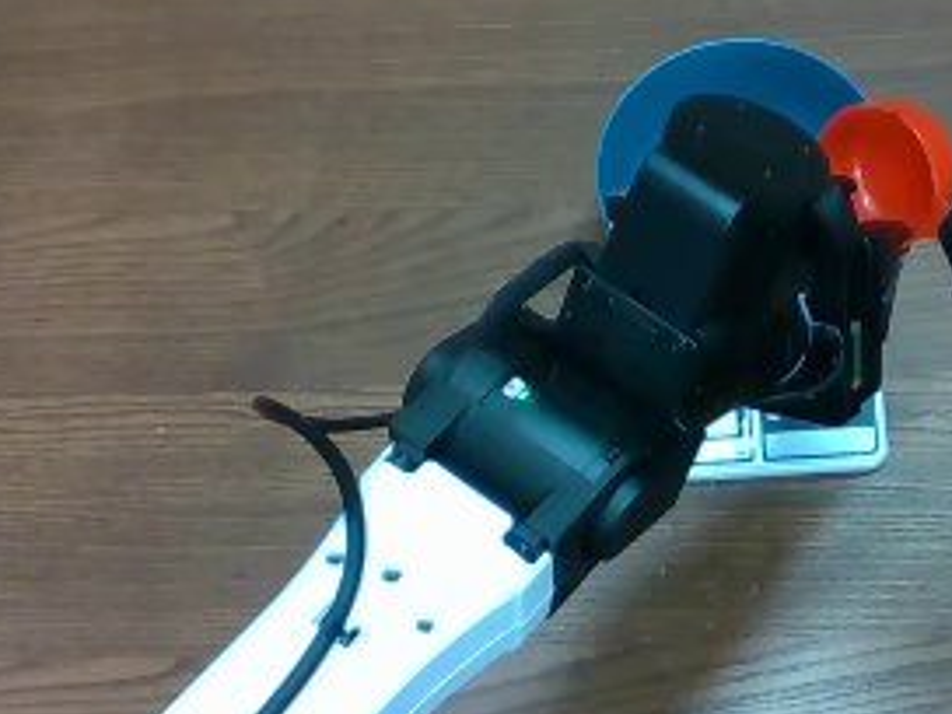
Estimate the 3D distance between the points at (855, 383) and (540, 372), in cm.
17.5
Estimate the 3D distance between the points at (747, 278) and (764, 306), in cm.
2.1
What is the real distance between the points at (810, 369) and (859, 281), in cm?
4.0
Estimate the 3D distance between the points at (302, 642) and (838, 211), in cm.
26.8
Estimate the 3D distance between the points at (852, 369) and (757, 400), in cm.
4.7
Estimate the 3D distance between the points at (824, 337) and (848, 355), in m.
0.01
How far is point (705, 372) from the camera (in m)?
0.56
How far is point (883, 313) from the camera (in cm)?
64.6
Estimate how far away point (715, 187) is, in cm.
49.0
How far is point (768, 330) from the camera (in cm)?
58.9
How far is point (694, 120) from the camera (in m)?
0.52
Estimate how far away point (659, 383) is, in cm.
52.5
